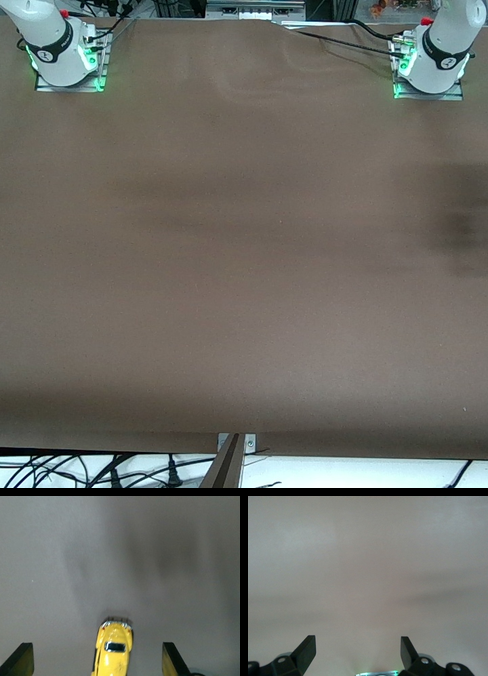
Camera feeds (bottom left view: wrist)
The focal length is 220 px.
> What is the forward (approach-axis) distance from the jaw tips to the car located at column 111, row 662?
Roughly 3.8in.
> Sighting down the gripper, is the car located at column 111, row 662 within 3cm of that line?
No.
